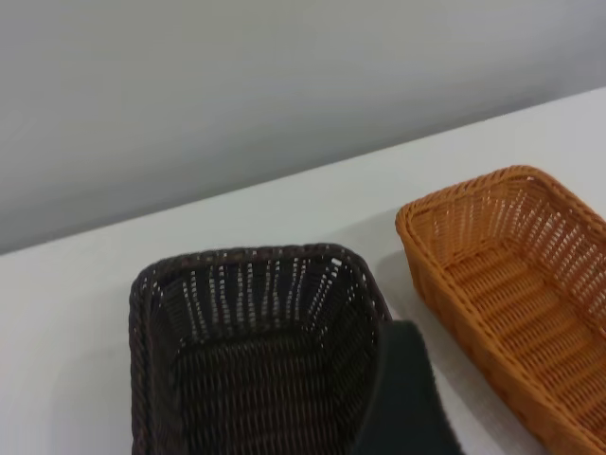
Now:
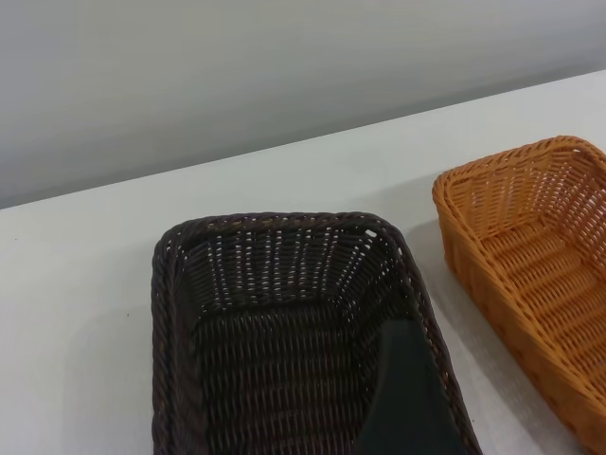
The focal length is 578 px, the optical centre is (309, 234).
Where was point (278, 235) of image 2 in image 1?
[249, 268]
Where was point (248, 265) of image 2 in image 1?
[222, 298]
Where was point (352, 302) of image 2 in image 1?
[324, 329]
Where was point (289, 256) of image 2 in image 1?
[261, 287]
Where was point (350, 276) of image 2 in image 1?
[321, 303]
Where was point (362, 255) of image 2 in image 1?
[329, 283]
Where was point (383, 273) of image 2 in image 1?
[350, 298]
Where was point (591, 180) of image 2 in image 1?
[546, 205]
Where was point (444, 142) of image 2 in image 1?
[411, 176]
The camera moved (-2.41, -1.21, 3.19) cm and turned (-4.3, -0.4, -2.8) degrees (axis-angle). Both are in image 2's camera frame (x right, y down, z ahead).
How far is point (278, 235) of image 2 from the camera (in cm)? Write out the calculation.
Same point in image 1: (249, 268)
Lens distortion: small
Without the rotation = (249, 268) rotated by (4.3, 0.4, 2.8) degrees = (253, 222)
Shift in x = 253 - 278 = -25 px
Pixels from centre = 253 - 309 = -56 px
Depth = (focal length * move right - pixels from centre * move ahead) / shift = (578 * (-2.41) - (-56) * 3.19) / (-25) = (-1392.98 - (-178.64)) / (-25) = -1214.34 / (-25) = 48.6 cm
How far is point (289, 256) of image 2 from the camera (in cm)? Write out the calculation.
Same point in image 1: (261, 287)
Lens distortion: small
Without the rotation = (261, 287) rotated by (4.3, 0.4, 2.8) degrees = (264, 241)
Shift in x = 264 - 289 = -25 px
Pixels from centre = 264 - 309 = -45 px
Depth = (focal length * move right - pixels from centre * move ahead) / shift = (578 * (-2.41) - (-45) * 3.19) / (-25) = (-1392.98 - (-143.55)) / (-25) = -1249.43 / (-25) = 50.0 cm
